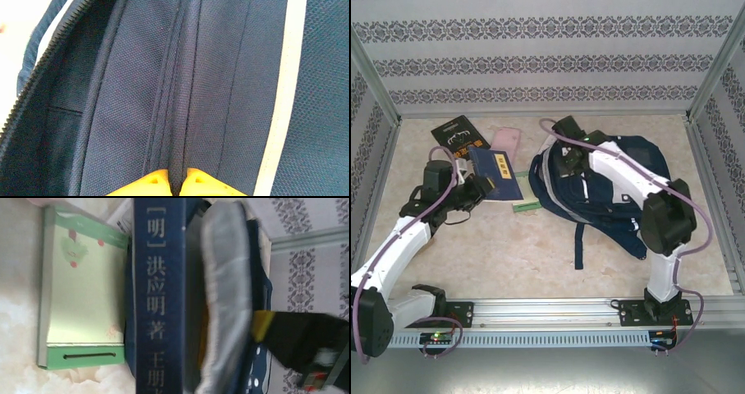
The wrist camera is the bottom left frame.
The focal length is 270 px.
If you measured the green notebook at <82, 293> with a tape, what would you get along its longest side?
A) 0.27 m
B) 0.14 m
B) 0.14 m

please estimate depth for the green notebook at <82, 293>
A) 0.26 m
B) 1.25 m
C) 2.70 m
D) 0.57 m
A) 0.26 m

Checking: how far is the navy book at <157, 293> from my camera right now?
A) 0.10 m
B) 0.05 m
B) 0.05 m

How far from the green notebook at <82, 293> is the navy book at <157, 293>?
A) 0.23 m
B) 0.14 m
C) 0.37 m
A) 0.23 m

